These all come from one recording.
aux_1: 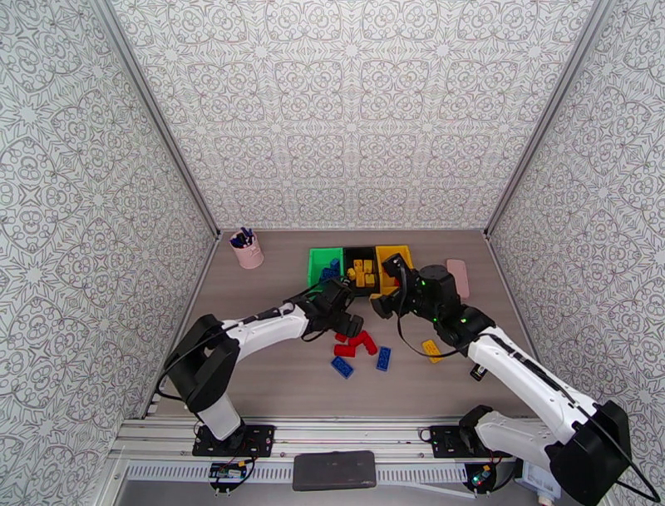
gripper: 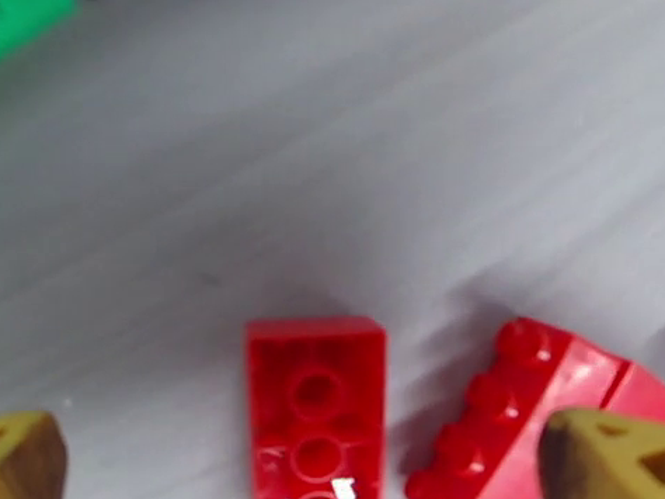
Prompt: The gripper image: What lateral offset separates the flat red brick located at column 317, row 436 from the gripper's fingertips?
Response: 0.4 centimetres right

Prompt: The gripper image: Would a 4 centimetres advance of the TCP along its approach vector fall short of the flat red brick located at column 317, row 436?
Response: No

